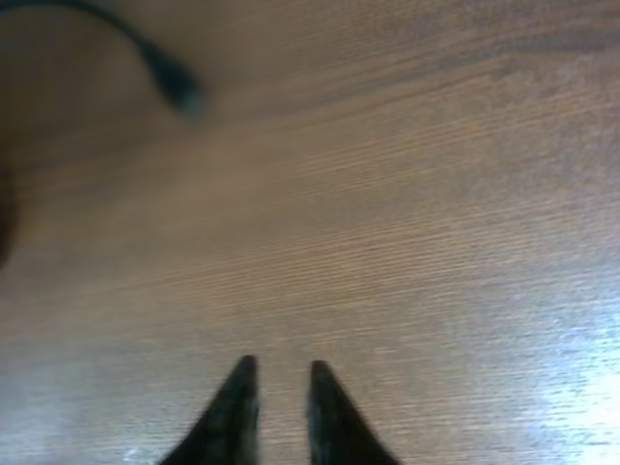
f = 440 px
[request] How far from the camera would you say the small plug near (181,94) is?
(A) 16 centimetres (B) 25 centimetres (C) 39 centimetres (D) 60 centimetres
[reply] B
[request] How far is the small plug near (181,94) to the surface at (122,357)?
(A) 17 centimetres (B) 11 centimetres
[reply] A
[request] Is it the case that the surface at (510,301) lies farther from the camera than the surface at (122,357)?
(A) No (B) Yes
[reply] A
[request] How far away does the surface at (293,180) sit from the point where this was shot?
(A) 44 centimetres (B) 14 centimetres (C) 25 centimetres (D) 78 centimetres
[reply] C
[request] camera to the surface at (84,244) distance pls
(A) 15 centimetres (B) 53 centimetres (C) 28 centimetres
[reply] C
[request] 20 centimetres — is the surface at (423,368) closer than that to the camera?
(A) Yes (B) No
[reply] B
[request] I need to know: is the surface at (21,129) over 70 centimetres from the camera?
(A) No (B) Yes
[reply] A
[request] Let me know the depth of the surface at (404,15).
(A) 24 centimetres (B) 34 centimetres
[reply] A
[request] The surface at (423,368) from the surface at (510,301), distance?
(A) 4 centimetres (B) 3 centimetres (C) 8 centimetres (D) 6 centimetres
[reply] D
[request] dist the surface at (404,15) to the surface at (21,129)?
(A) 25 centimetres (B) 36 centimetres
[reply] A
